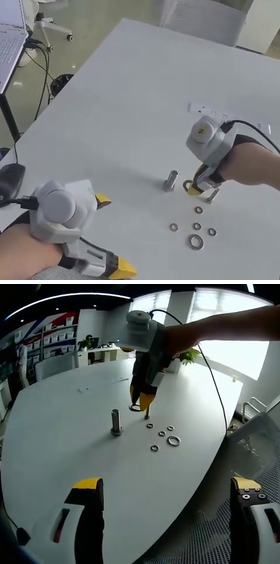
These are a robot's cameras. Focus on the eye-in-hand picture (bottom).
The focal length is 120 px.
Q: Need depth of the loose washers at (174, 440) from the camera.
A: Depth: 30.8 centimetres.
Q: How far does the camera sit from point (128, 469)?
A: About 23.7 centimetres from the camera.
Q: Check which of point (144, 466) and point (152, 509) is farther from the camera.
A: Point (144, 466).
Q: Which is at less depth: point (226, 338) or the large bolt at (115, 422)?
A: That would be point (226, 338).
